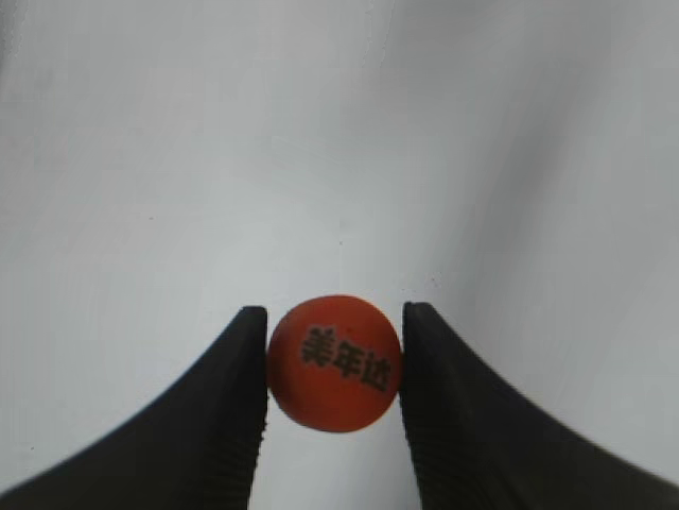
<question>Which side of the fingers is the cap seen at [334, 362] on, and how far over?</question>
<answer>Left 0.1 cm.</answer>
